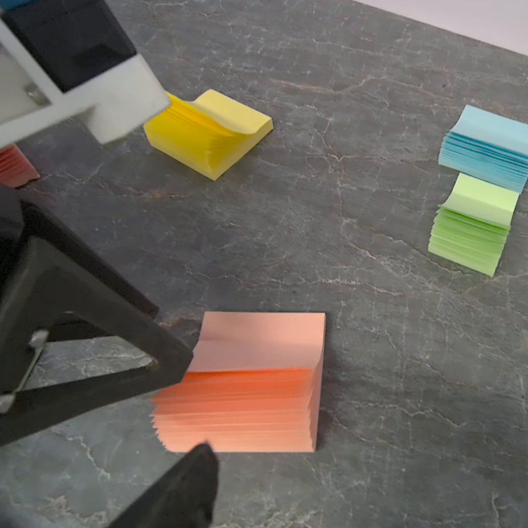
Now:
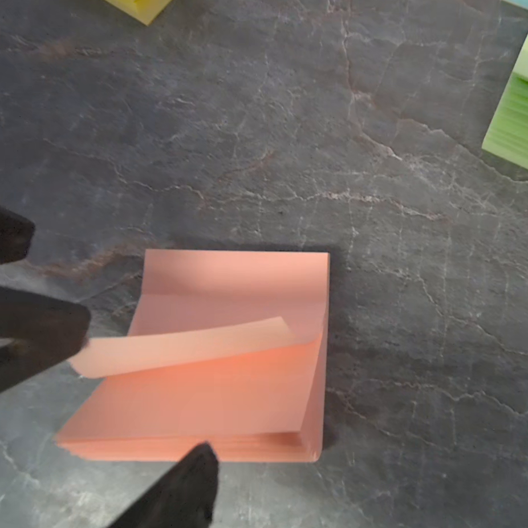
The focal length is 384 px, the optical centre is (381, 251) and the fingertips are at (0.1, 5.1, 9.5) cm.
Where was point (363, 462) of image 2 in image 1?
[345, 460]
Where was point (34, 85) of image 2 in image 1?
[138, 215]
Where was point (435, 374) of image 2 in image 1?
[397, 397]
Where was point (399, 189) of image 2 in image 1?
[373, 276]
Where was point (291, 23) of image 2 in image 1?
[306, 178]
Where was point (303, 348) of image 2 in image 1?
[306, 371]
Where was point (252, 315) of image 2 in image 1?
[272, 354]
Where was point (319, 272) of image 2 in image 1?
[318, 325]
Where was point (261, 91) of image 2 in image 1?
[284, 218]
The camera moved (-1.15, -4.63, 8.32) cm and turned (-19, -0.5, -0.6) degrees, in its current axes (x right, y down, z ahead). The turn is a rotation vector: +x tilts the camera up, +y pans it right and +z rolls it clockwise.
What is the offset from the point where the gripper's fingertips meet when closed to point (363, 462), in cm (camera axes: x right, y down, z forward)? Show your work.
In image 1: (345, 460)
Lens distortion: small
With the camera's turn undone = (345, 460) rotated by (19, 0.5, 0.6) degrees = (351, 315)
Disparity in y = 315 - 462 = -147 px
Pixels from centre = 315 - 251 = 64 px
Depth = (focal length · move down - pixels from centre · move ahead) / disparity = (384 · (-4.63) - 64 · 8.32) / (-147) = (-1777.92 - 532.48) / (-147) = -2310.4 / (-147) = 15.7 cm
Right of the camera ≈ -0.7 cm
Down from the camera ≈ 8.1 cm
Offset = (right, down, depth) - fingertips = (-0.7, 8.1, 15.7) - (0.1, 5.1, 9.5) = (-0.8, 3.0, 6.2) cm
Between the fingers? no
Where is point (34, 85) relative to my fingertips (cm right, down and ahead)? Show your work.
In image 1: (138, 215)
Lens distortion: small
With the camera's turn undone = (138, 215) rotated by (19, 0.5, 0.6) degrees = (121, 75)
Disparity in x = 121 - 34 = 87 px
Pixels from centre = 121 - 381 = -260 px
Depth = (focal length · move right - pixels from centre · move ahead) / disparity = (384 · (-1.15) - (-260) · 8.32) / 87 = (-441.6 - (-2163.2)) / 87 = 1721.6 / 87 = 19.8 cm
Right of the camera ≈ -18.0 cm
Down from the camera ≈ -8.0 cm
Offset = (right, down, depth) - fingertips = (-18.0, -8.0, 19.8) - (0.1, 5.1, 9.5) = (-18.1, -13.1, 10.3) cm
Between the fingers? no
